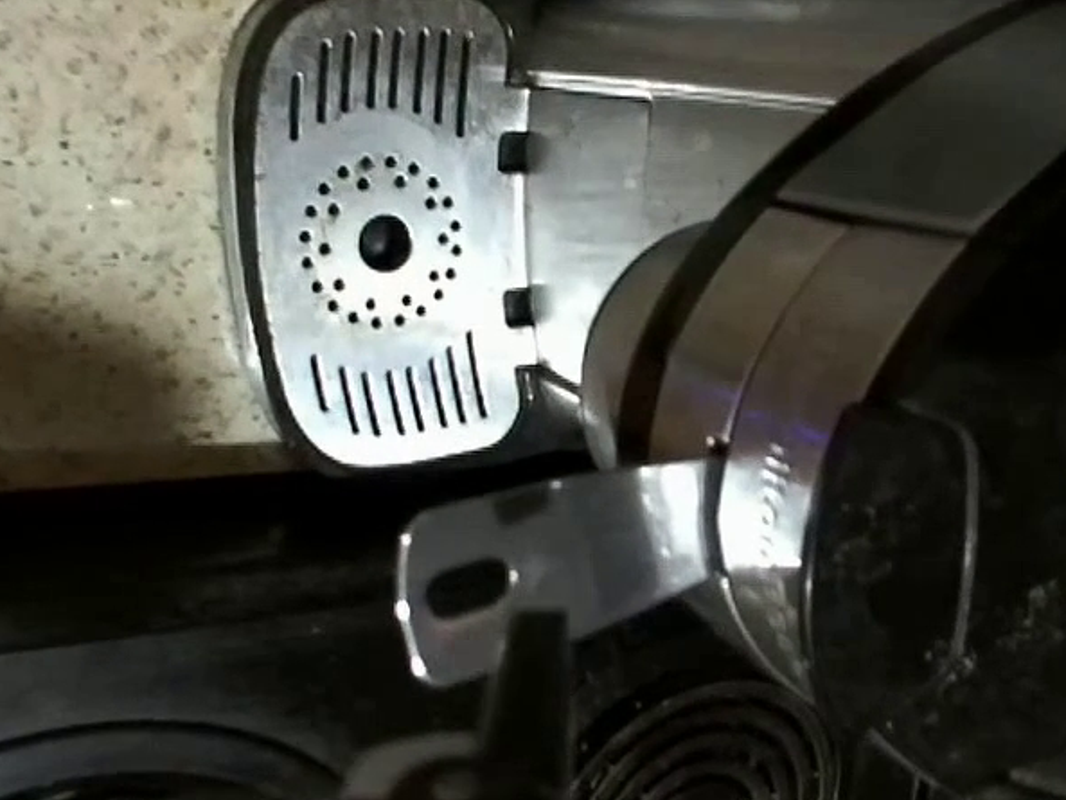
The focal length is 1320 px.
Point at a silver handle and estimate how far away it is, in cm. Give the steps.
Position in the image: (579, 543)
Edge pixels: (541, 483), (584, 636)
Size in pixels = √((584 - 541)² + (636 - 483)²) = 159 px
True size ≈ 2.4 cm
Distance = focal length · true size / size in pixels = 1320 · 2.4 / 159 = 19.9 cm
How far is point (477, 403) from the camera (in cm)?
48.2
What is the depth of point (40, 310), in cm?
40.3
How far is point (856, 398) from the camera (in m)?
0.18
